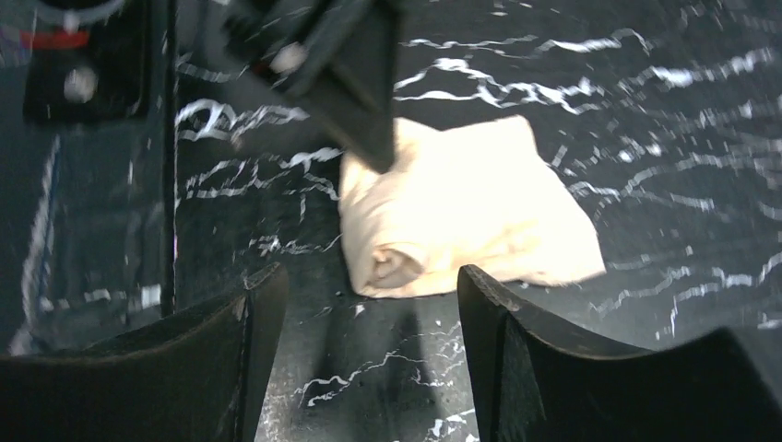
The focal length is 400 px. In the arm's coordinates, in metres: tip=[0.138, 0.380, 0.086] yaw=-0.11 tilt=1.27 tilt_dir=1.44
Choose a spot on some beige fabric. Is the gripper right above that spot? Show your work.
Beige fabric: pixel (470, 204)
Going straight down, the gripper lands at: (366, 309)
Gap right in the picture ≈ 0.055 m
Gap up in the picture ≈ 0.053 m
Picture right, in the arm's axes = (cos(yaw), sin(yaw)) = (cos(-0.11), sin(-0.11)) = (0.994, -0.110)
Picture up, in the arm's axes = (-sin(yaw), cos(yaw)) = (0.110, 0.994)
Move = gap right × picture right + gap up × picture up = 0.055 × (0.994, -0.110) + 0.053 × (0.110, 0.994) = (0.061, 0.047) m
Target = tip + move = (0.138, 0.380) + (0.061, 0.047) = (0.199, 0.427) m
Distance to move = √(0.061² + 0.047²) = 0.077 m
Lined up (within 0.02 m)? 0.077 ≥ 0.02, so no
